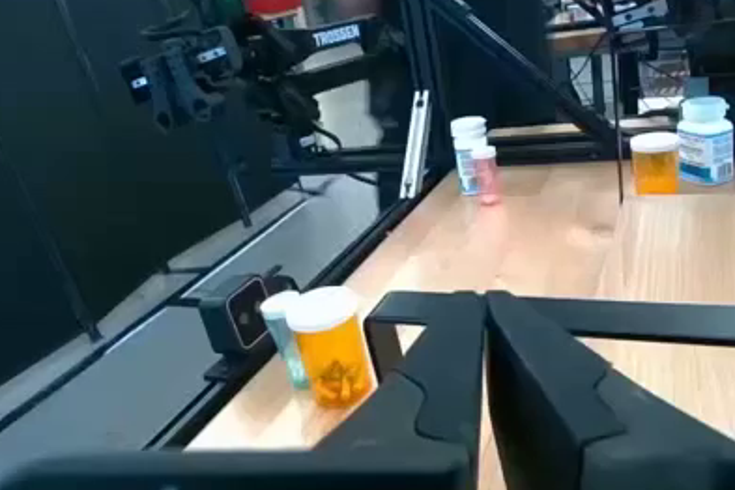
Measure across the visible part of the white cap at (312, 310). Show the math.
Physical size ≈ 4.5 cm
Edge pixels: (287, 315), (357, 303)
Size in pixels = sqrt((357 - 287)^2 + (315 - 303)^2) = 71 px
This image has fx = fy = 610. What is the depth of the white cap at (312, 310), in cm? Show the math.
Depth = focal length * physical size / size in pixels = 610 * 4.5 / 71 = 38.7 cm
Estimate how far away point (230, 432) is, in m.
0.383
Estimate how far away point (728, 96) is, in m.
0.670
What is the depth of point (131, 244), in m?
1.812
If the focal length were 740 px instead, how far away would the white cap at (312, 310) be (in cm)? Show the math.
Depth = focal length * physical size / size in pixels = 740 * 4.5 / 71 = 46.9 cm
